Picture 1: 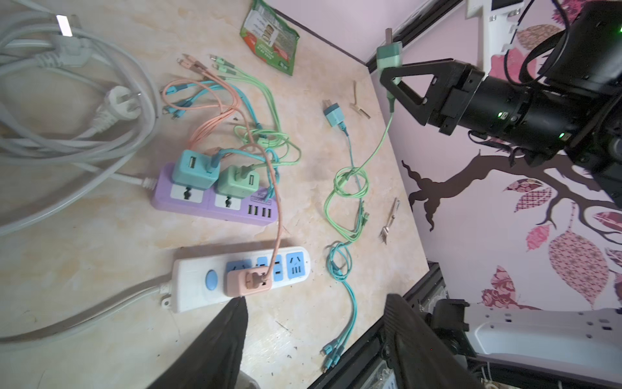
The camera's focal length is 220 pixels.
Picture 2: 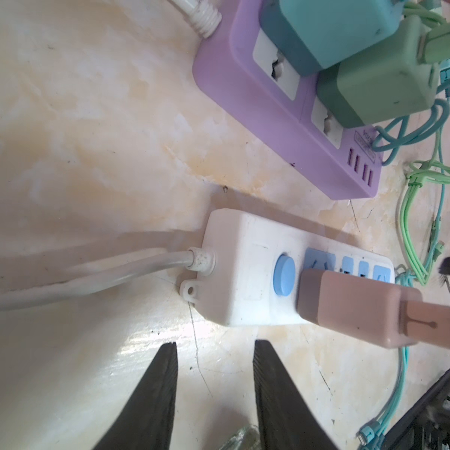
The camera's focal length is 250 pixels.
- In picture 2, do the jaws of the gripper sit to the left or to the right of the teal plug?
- left
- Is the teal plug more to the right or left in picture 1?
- left
